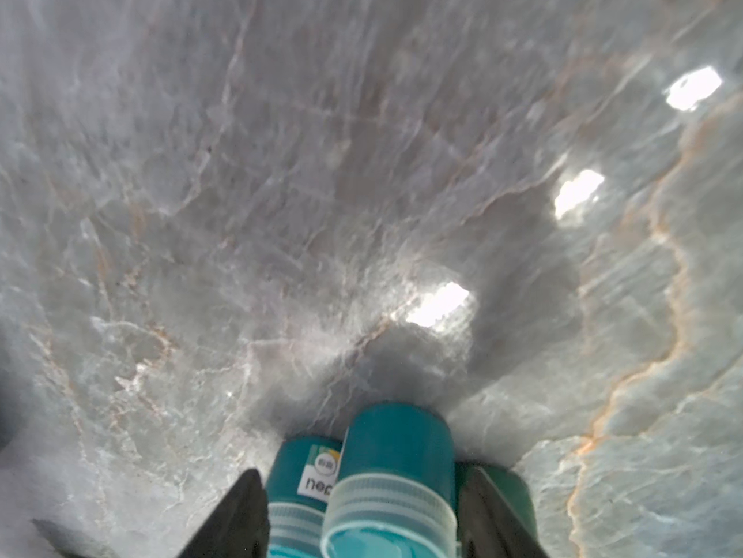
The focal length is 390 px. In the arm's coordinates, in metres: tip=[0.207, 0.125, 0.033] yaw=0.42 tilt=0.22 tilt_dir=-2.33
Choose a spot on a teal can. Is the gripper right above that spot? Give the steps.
Teal can: at (393, 452)
Going straight down, the gripper lands at: (359, 496)
Error right in the image ≈ 0.007 m
Error up in the image ≈ 0.003 m
Image right, in the arm's axes = (cos(yaw), sin(yaw)) = (cos(0.42), sin(0.42)) = (0.913, 0.408)
Image up, in the arm's axes = (-sin(yaw), cos(yaw)) = (-0.408, 0.913)
Move = error right × image right + error up × image up = 0.007 × (0.913, 0.408) + 0.003 × (-0.408, 0.913) = (0.005, 0.006) m
New position = tip + move = (0.207, 0.125) + (0.005, 0.006) = (0.212, 0.131) m
Length of the move = √(0.005² + 0.006²) = 0.008 m
Lined up (within 0.02 m)? 0.008 < 0.02, so yes
